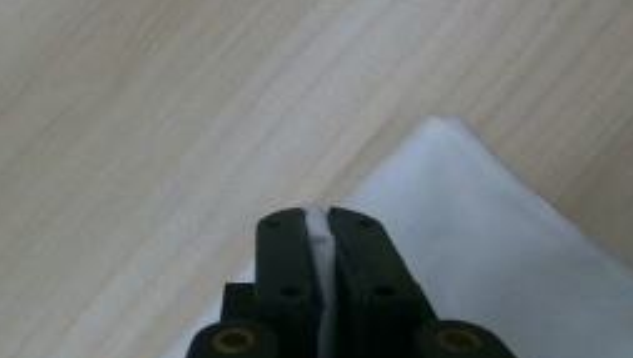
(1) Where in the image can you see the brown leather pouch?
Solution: Not in the image.
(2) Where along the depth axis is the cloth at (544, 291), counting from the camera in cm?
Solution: 17.5
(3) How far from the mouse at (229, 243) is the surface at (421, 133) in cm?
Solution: Not in frame.
